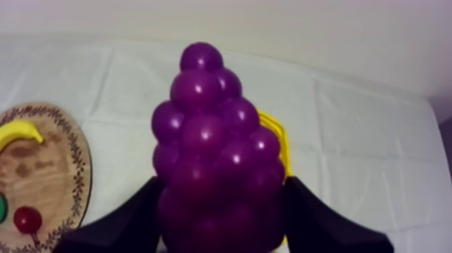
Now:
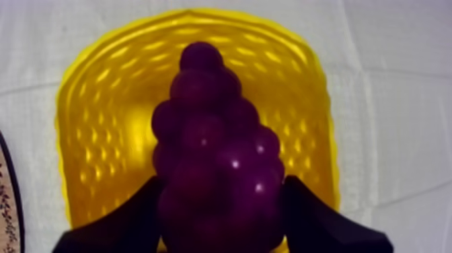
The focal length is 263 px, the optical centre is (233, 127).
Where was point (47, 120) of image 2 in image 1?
[134, 142]
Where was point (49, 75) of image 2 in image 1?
[141, 116]
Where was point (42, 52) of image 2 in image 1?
[137, 101]
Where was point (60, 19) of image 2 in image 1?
[152, 84]
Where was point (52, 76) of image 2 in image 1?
[143, 117]
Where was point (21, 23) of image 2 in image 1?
[122, 76]
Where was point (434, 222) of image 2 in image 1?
out of view
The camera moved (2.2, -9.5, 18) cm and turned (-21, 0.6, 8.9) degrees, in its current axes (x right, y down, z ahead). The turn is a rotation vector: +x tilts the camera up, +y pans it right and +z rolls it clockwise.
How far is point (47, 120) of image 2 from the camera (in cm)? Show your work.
Same point in image 1: (134, 142)
Lens distortion: too large to triangulate
Estimated depth ≈ 23.2 cm
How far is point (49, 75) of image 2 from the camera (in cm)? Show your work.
Same point in image 1: (141, 116)
Lens distortion: too large to triangulate
Estimated depth ≈ 23.7 cm
